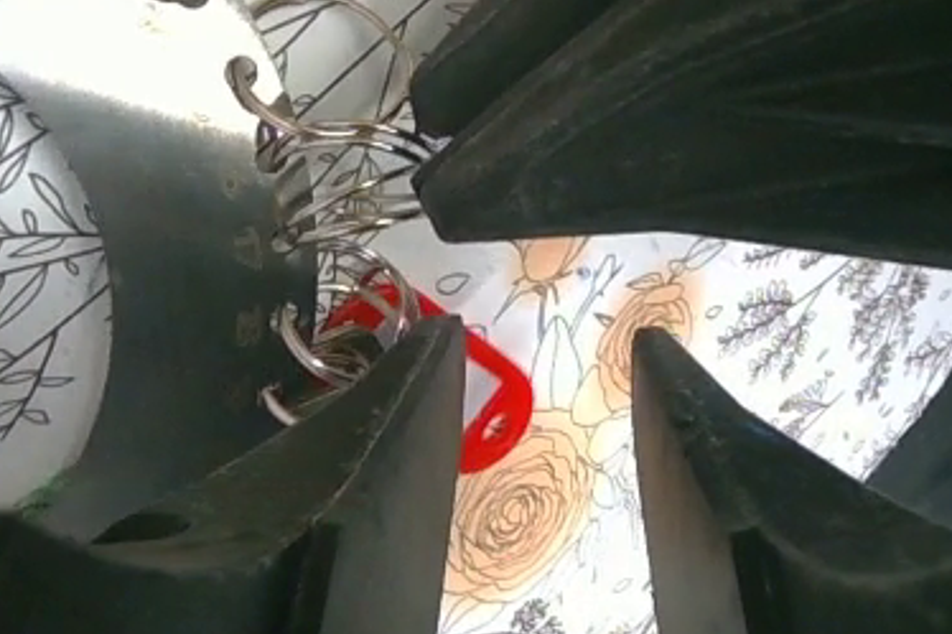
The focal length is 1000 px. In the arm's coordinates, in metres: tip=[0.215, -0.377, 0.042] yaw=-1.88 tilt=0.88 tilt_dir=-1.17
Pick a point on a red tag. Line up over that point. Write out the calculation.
Red tag: pixel (502, 418)
Going straight down, the gripper lands at: (452, 296)
Gap right in the picture ~ 0.009 m
Gap up in the picture ~ -0.026 m
Picture right, in the arm's axes = (cos(yaw), sin(yaw)) = (cos(-1.88), sin(-1.88)) = (-0.304, -0.953)
Picture up, in the arm's axes = (-sin(yaw), cos(yaw)) = (0.953, -0.304)
Move = gap right * picture right + gap up * picture up = 0.009 * (-0.304, -0.953) + (-0.026) * (0.953, -0.304) = (-0.028, -0.001) m
New position = tip + move = (0.215, -0.377) + (-0.028, -0.001) = (0.187, -0.378) m
Distance to move = sqrt((-0.028)**2 + (-0.001)**2) = 0.028 m
Lined up before moving (within 0.02 m)? 0.028 >= 0.02, so no
